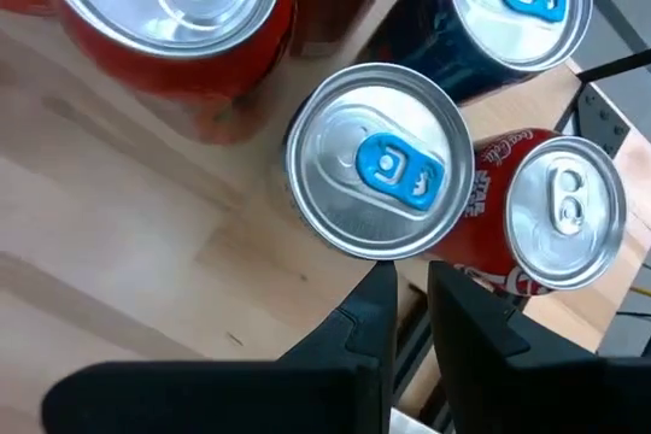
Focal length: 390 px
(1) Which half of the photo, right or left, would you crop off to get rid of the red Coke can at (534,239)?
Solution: Right.
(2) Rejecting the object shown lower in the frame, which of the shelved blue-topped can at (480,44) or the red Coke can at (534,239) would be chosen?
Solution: The shelved blue-topped can.
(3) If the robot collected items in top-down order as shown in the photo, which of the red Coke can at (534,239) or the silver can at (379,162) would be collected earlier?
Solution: The silver can.
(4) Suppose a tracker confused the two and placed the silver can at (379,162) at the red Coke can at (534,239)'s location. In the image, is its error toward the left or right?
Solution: Right.
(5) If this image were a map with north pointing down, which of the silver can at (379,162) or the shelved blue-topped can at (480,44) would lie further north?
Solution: The silver can.
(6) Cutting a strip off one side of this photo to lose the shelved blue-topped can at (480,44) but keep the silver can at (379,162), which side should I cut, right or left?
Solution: Right.
